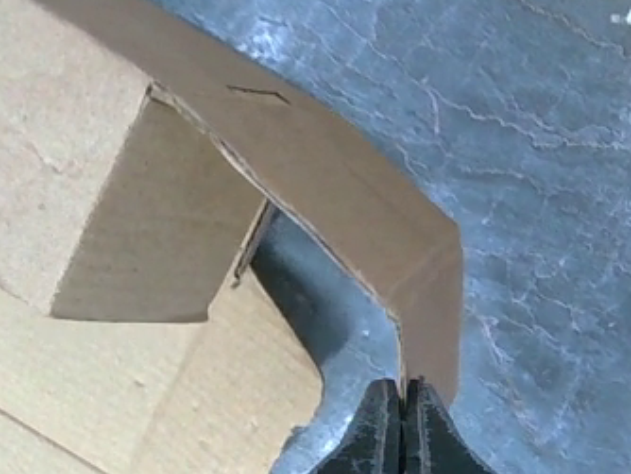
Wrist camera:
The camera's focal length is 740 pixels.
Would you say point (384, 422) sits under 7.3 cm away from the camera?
no
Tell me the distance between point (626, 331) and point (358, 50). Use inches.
4.8
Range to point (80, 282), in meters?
0.147
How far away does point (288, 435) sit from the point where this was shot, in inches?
9.6
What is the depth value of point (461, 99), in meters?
0.227
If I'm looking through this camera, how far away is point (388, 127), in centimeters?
23.2
